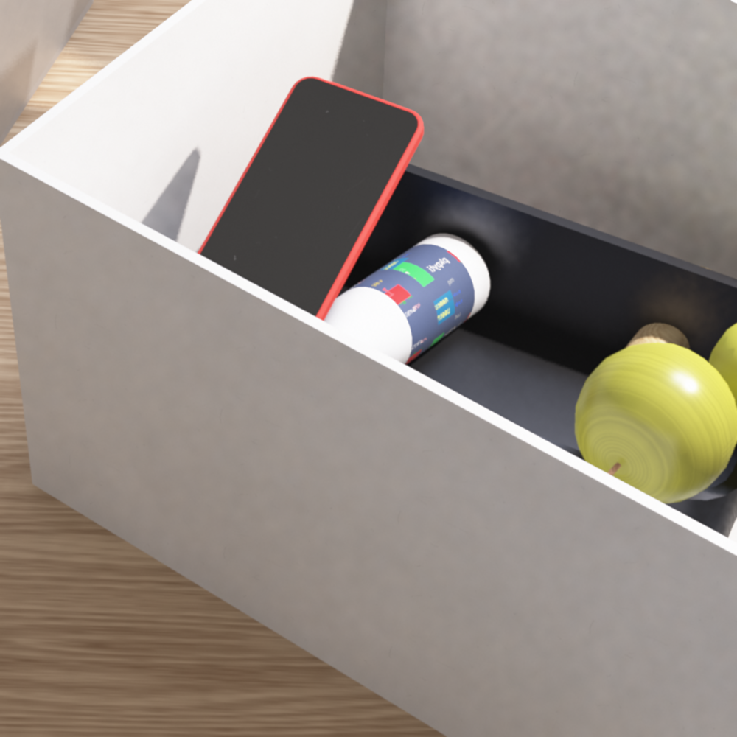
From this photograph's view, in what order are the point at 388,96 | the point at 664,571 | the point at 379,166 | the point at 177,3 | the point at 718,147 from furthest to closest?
the point at 177,3, the point at 388,96, the point at 718,147, the point at 379,166, the point at 664,571

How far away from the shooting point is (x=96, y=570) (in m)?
1.088

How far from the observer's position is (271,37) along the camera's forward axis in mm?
1112

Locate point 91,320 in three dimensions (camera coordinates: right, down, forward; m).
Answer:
(-0.124, -0.022, 0.998)

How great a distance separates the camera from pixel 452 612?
963mm

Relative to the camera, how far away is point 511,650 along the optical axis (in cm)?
95.3

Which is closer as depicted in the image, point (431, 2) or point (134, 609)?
point (134, 609)

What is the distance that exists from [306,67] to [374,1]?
0.201 ft

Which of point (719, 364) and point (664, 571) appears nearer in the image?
point (664, 571)

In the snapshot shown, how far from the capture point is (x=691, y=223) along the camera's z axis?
1161mm

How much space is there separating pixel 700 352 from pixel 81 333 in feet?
1.040

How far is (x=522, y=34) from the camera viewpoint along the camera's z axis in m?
1.153

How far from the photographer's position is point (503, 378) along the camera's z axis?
1.125 meters

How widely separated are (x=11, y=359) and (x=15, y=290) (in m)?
0.167

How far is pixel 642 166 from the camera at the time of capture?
115.8cm

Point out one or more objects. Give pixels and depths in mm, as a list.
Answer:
- phone (313, 192): 1038 mm

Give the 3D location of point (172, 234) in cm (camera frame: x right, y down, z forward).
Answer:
(-9.9, -6.7, 111.9)

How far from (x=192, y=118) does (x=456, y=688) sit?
0.306 metres
